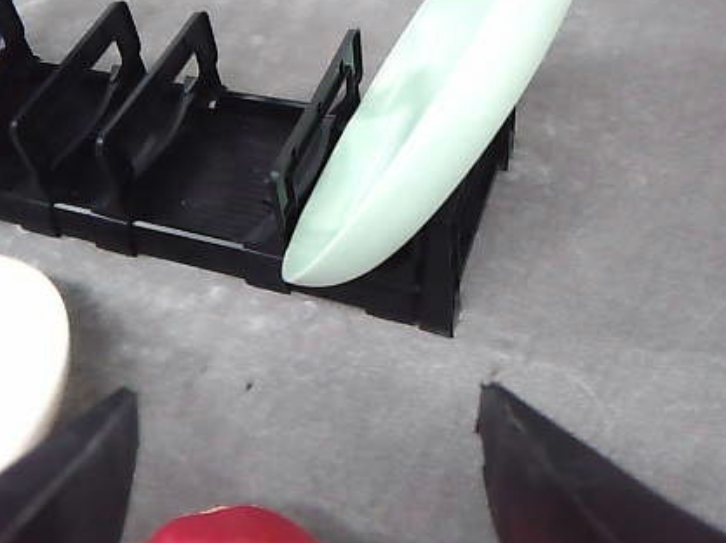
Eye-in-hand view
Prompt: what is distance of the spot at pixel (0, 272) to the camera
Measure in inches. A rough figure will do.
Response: roughly 15 in

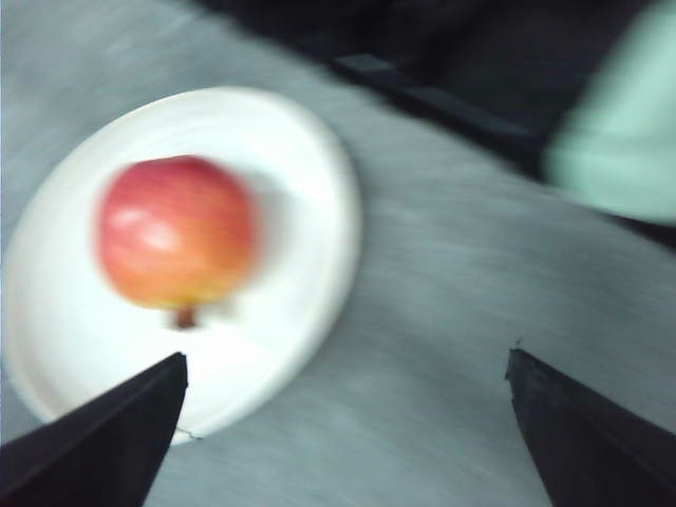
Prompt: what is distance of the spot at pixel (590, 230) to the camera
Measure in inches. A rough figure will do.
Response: roughly 9 in

